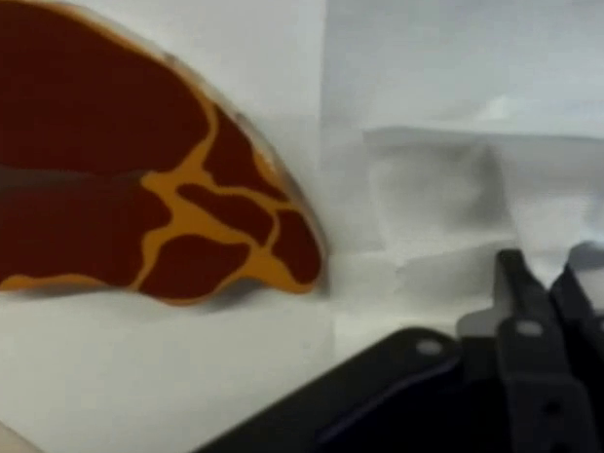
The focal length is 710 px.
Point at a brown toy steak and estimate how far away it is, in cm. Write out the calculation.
Location: (72, 138)
Opposite edges: (120, 289), (139, 43)
Apparent span = √((139 - 120)² + (289 - 43)²) = 247 px
Physical span ≈ 5.5 cm
Distance from the camera = focal length × physical span / apparent span = 710 × 5.5 / 247 = 15.8 cm
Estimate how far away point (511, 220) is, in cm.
16.1
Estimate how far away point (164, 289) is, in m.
0.16
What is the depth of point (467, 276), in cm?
16.9
